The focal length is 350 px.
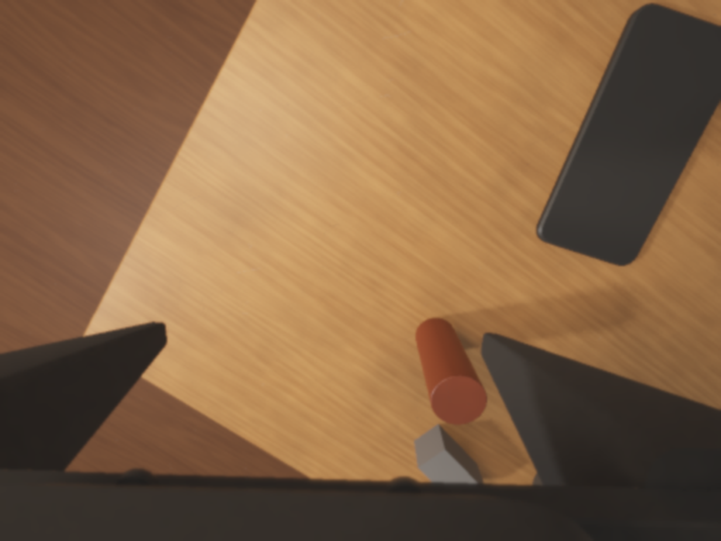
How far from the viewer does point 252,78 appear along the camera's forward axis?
243 millimetres

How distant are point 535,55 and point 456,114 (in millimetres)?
61

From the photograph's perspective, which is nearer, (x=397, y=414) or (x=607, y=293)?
(x=607, y=293)

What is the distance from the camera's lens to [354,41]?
234mm

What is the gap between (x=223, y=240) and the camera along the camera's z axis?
27.3 centimetres

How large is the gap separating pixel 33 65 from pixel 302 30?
1.100 metres

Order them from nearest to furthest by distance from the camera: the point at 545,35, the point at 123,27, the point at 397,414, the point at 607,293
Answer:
the point at 545,35 → the point at 607,293 → the point at 397,414 → the point at 123,27

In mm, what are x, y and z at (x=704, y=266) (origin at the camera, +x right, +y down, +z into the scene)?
(256, -3, 261)

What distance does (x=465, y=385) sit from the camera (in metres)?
0.198

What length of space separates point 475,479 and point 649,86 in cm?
30.8

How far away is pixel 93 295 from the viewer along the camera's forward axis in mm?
1051

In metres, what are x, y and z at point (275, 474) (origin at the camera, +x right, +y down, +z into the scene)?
(-0.289, 0.689, 1.186)

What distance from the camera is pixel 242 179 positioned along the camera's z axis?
26.1 centimetres

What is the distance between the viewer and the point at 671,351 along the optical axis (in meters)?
0.278

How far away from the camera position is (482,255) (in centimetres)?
26.6

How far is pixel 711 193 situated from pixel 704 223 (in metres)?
0.021

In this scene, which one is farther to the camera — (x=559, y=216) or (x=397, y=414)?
(x=397, y=414)
